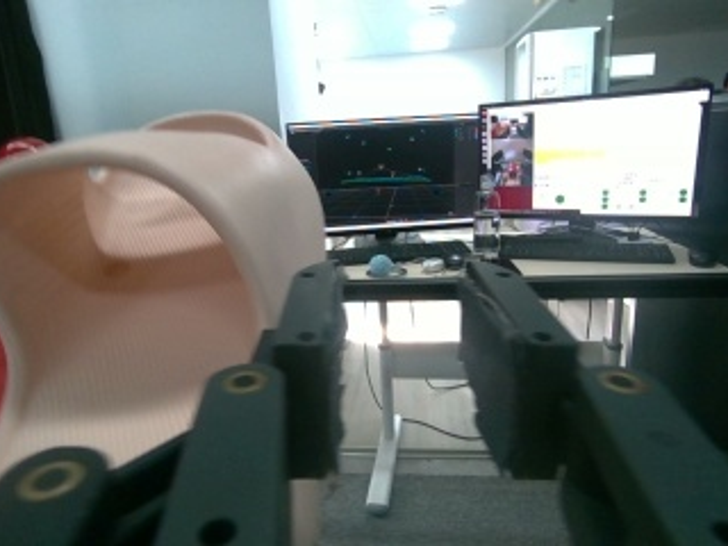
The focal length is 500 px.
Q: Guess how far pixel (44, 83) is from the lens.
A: 133.2 cm or so.
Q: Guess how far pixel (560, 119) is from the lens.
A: 148.8 cm or so.
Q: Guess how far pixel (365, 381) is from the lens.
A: 227.6 cm or so.
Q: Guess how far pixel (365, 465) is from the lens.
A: 172.4 cm or so.
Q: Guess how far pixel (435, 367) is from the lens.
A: 179.5 cm or so.
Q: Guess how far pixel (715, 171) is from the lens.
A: 133.5 cm or so.
